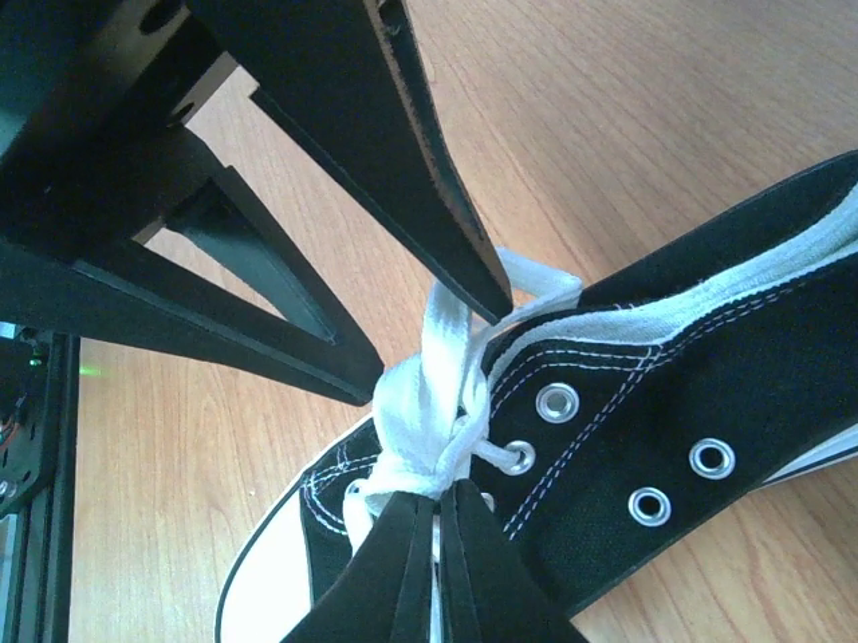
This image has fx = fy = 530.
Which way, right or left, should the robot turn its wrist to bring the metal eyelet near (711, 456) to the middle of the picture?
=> Right
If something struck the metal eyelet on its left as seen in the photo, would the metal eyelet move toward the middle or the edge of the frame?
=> The edge
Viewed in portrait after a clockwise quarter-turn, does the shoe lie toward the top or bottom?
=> Bottom
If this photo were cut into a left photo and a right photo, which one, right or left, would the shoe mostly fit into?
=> Right
